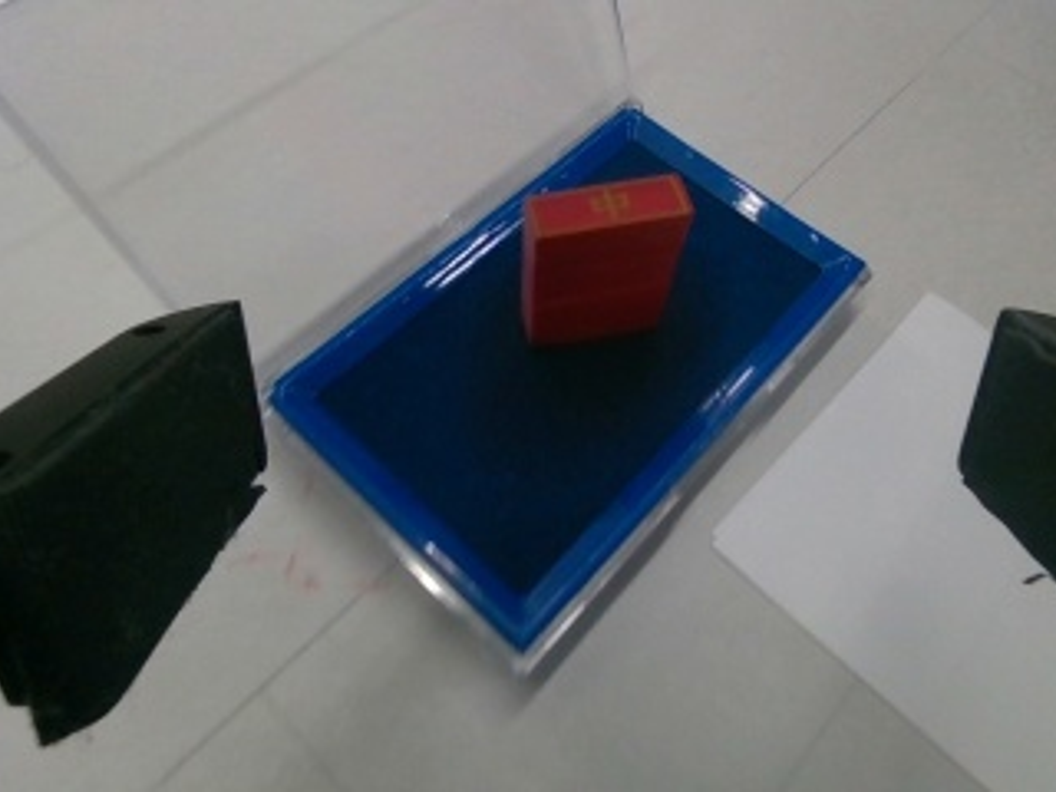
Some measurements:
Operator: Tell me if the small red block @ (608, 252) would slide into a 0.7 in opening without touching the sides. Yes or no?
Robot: no
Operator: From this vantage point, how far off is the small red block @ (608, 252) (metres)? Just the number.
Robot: 0.153
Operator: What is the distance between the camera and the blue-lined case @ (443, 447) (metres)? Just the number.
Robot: 0.161
